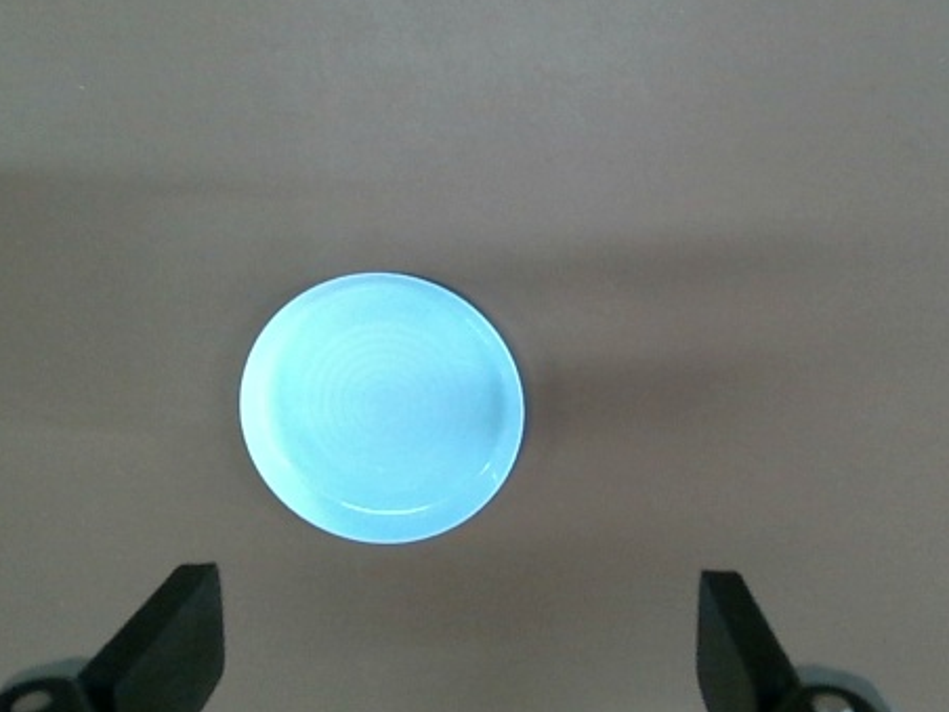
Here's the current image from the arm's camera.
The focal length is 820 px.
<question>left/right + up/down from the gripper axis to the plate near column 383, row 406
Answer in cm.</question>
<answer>Move the gripper 7.9 cm to the left and 5.9 cm down.</answer>
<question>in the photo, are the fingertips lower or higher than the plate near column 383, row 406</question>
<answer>The fingertips are lower in the photo.</answer>
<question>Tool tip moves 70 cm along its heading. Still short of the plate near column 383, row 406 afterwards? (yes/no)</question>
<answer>No</answer>
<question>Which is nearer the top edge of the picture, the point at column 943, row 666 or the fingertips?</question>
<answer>The fingertips are nearer the top of the picture than the point at column 943, row 666.</answer>
